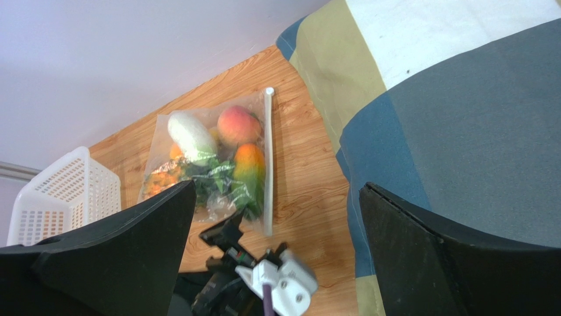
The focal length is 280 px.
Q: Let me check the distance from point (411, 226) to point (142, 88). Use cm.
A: ~64.8 cm
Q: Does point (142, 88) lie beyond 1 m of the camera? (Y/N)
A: N
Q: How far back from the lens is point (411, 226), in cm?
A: ~9.2 cm
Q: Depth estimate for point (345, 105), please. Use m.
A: ~0.326 m
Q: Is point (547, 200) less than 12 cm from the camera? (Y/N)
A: N
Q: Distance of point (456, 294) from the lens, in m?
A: ~0.069 m
